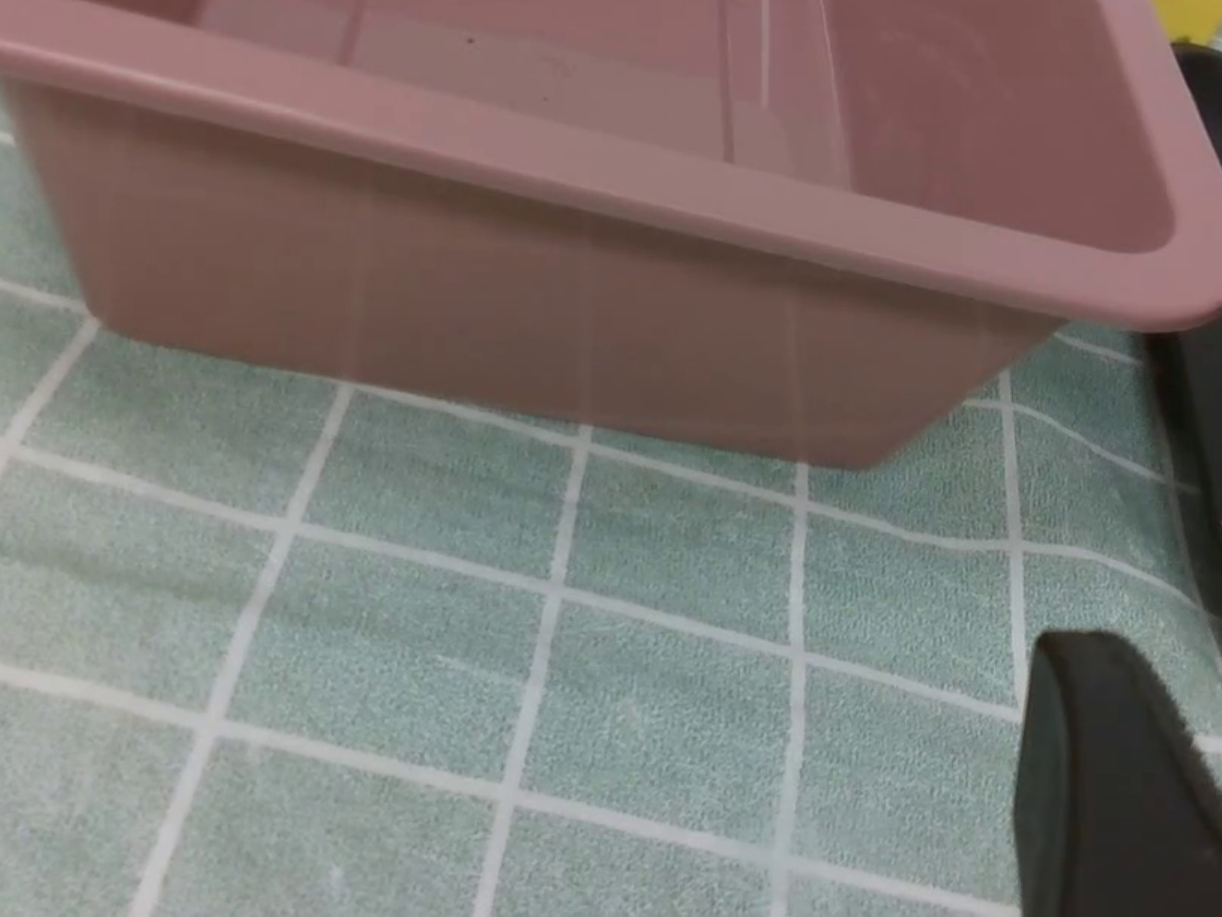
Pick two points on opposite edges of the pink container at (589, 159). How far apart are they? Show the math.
Real span ≈ 20.1 cm
Edge pixels: (26, 152), (1213, 152)
Span in the image = 1213 − 26 = 1187 px
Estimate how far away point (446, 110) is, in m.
0.190
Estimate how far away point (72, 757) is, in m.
0.198
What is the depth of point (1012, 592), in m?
0.278
